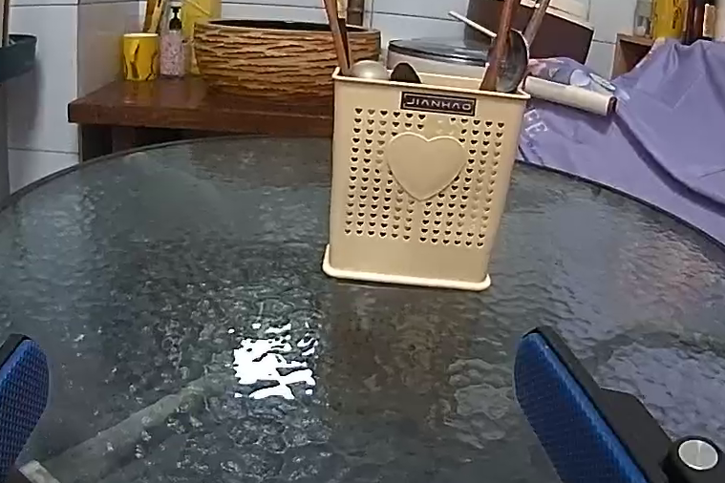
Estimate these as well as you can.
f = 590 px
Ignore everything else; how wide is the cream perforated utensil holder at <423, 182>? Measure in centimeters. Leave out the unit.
13.3
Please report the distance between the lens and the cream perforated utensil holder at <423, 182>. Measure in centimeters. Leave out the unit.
42.0
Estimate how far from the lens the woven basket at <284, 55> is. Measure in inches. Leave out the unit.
41.1
